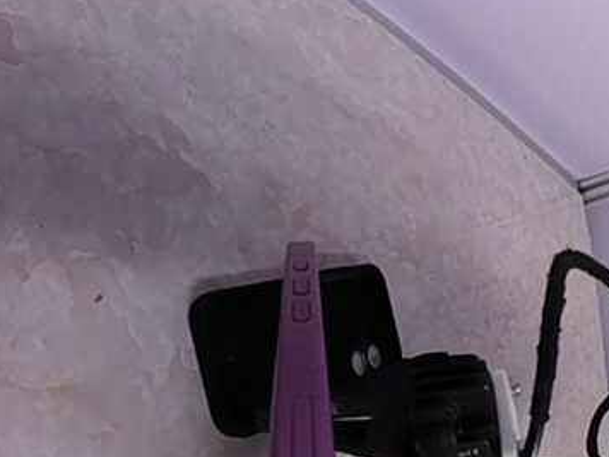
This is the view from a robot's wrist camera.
**I want to know how far point (524, 98) is from the camera.
(A) 26.7 in
(B) 56.8 in**
(A)

**Estimate, in the real 3D scene, the distance from point (524, 98) to point (573, 59).
(A) 3.5 in
(B) 5.2 in
(C) 7.8 in
(D) 11.8 in**
(A)

**Depth estimate for point (496, 120), please.
(A) 25.5 in
(B) 38.3 in
(C) 17.0 in
(D) 57.5 in**
(A)

**Give me the range from the camera to point (110, 396).
(A) 5.2 in
(B) 19.2 in
(C) 9.9 in
(D) 2.7 in**
(C)

**Identify the one closer to the camera: point (541, 187) or point (223, 154).
(A) point (223, 154)
(B) point (541, 187)**
(A)

**What's the camera's distance to point (573, 59)?
(A) 44.2 in
(B) 82.1 in
(C) 12.8 in
(D) 23.8 in**
(D)

**How far apart are point (580, 317) and point (541, 187) in real space, point to point?
(A) 6.6 in
(B) 3.9 in
(C) 2.3 in
(D) 11.2 in**
(A)

